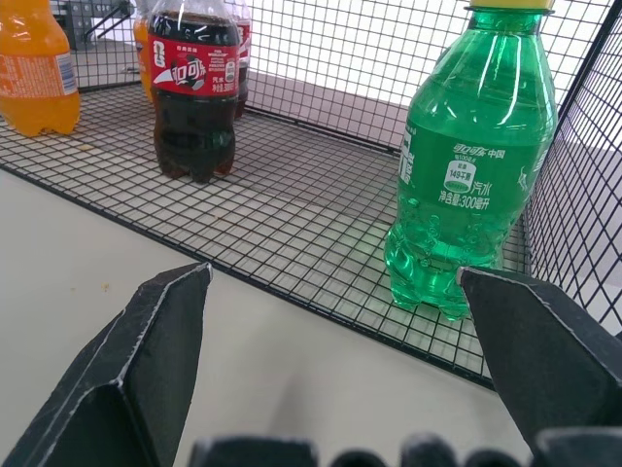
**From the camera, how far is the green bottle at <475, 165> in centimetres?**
Somewhere near 15.9 centimetres.

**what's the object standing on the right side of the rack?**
a green plastic soda bottle

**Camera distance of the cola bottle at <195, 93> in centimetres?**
About 26.2 centimetres from the camera.

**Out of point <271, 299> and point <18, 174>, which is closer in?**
Looks like point <271, 299>.

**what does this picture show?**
a dark gripper reaches over a pale surface toward a black wire mesh rack holding bottles of soda, including green, cola and orange ones.

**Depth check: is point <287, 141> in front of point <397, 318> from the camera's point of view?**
no

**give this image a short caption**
soda bottles on a black wire rack

